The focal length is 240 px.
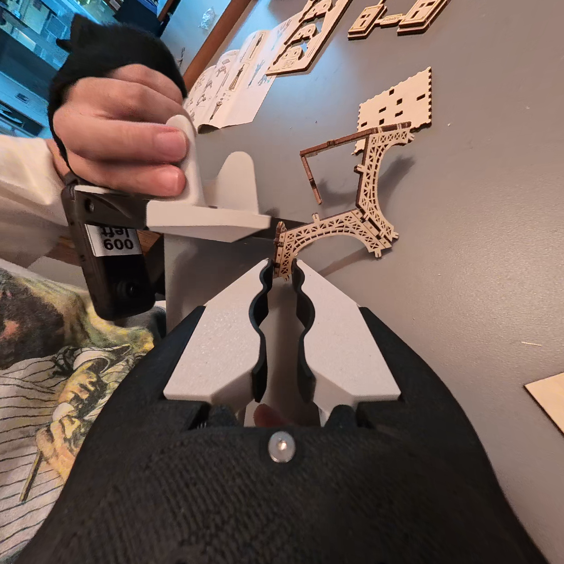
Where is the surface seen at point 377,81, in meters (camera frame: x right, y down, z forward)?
(0.073, -0.154, 0.182)

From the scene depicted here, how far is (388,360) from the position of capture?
0.073 m

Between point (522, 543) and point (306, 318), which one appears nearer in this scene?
point (522, 543)

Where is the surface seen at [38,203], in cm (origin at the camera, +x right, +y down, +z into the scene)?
(-25.1, -8.1, 24.4)

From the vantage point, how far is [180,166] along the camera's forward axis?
0.406 ft

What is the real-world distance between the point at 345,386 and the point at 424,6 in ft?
0.854

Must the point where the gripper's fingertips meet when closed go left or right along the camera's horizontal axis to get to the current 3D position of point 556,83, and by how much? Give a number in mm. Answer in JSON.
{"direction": "right", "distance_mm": 127}

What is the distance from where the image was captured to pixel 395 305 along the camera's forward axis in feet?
0.399

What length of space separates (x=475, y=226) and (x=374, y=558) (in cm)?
12.7

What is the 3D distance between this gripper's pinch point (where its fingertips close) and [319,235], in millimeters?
31

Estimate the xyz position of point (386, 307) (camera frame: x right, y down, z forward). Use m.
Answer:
(0.055, 0.014, 0.124)

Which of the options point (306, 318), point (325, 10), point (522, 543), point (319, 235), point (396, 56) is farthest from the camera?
point (325, 10)

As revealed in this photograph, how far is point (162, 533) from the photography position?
0.128ft

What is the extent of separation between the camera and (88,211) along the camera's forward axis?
133 mm

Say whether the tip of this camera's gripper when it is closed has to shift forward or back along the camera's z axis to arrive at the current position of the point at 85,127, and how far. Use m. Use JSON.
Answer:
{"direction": "back", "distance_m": 0.039}

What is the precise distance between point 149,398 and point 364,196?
12.4 cm

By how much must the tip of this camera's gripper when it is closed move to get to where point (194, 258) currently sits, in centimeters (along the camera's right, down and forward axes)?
(-10.1, -1.3, 11.9)

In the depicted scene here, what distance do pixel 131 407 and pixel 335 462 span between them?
0.051 m

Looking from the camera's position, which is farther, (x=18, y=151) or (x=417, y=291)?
(x=18, y=151)

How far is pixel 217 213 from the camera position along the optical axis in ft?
0.376

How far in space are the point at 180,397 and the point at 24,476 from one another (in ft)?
0.629

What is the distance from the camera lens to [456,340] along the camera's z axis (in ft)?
0.335

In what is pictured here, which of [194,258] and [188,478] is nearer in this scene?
[188,478]

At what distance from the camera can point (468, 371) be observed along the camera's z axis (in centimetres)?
9.7

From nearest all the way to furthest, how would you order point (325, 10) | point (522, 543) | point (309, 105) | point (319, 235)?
1. point (522, 543)
2. point (319, 235)
3. point (309, 105)
4. point (325, 10)

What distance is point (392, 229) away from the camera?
129 mm

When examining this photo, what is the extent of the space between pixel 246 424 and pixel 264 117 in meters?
0.309
